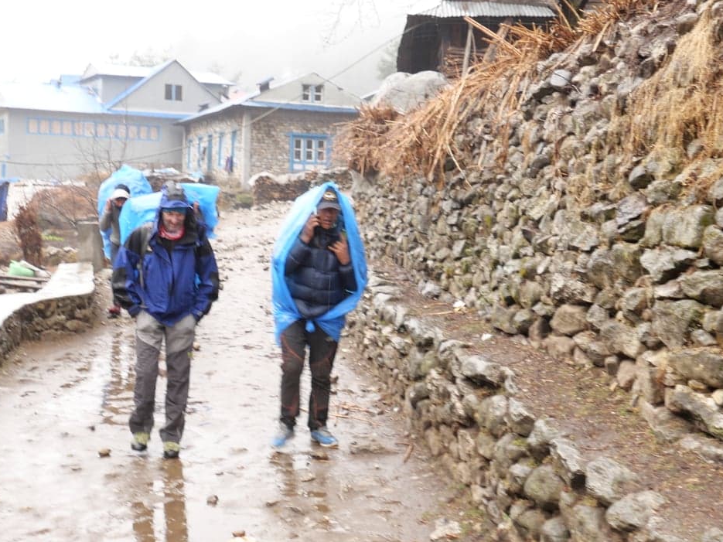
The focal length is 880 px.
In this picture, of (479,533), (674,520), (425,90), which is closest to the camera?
(674,520)

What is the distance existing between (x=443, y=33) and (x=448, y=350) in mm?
13219

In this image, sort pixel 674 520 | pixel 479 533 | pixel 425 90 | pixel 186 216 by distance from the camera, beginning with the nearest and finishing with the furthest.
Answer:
pixel 674 520 → pixel 479 533 → pixel 186 216 → pixel 425 90

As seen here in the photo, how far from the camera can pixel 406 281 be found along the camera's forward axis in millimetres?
11233

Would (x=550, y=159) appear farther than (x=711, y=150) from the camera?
Yes

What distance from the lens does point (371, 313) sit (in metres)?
10.4

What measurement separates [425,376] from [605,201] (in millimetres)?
2492

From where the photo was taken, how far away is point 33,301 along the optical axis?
1162cm

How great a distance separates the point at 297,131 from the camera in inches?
1448

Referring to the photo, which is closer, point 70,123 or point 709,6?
point 709,6

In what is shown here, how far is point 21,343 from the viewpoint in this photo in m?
11.0

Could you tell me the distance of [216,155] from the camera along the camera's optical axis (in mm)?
40607

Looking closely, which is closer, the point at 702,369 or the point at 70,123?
the point at 702,369

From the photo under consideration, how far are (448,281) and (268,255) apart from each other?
33.1 ft

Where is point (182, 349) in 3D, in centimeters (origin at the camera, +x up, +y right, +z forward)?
(-59, -136, 670)

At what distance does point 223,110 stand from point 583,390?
112 feet

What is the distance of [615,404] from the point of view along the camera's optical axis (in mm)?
4972

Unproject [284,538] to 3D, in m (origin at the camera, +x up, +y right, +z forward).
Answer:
(-1.65, -0.47, 5.43)

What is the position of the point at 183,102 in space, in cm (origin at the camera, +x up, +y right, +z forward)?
(897, -943, 4674)

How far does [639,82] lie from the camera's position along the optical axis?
18.0 ft

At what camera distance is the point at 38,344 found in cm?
1145

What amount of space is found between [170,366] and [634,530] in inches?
160

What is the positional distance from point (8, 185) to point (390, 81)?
26985 millimetres
